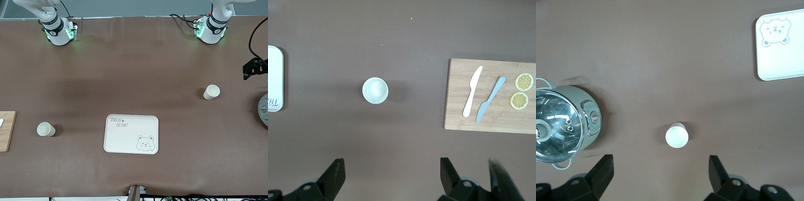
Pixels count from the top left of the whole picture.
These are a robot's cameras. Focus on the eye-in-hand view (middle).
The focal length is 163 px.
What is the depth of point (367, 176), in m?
0.593
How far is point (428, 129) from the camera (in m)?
0.566
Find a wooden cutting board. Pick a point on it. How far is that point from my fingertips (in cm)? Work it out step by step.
Where the fingertips would meet: at (392, 160), depth ≈ 16.4 cm
Wooden cutting board: at (502, 113), depth ≈ 54.1 cm
Forward = object depth - fingertip depth = 54.1 - 16.4 = 37.7 cm
Right of the fingertips ≈ 34.6 cm
Down from the fingertips ≈ -1.9 cm
Distance = √(forward² + right² + down²) = √(37.7² + 34.6² + (-1.9)²) = 51.2 cm
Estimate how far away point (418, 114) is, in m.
0.559
